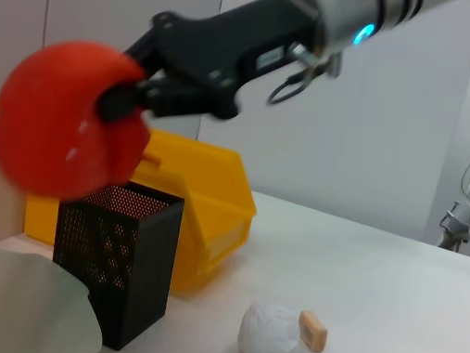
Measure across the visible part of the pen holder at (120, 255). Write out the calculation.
Real size ≈ 9.8 cm
Edges: (53, 253), (171, 274)
Apparent size = sqrt((171 - 53)^2 + (274 - 253)^2) = 120 px
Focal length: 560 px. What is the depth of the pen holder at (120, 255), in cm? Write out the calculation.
Distance = focal length * real size / apparent size = 560 * 9.8 / 120 = 45.7 cm
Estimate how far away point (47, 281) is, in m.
0.418
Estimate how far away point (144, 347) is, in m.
0.449
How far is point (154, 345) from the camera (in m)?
0.457
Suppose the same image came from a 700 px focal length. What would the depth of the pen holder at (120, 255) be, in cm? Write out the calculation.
Distance = focal length * real size / apparent size = 700 * 9.8 / 120 = 57.2 cm
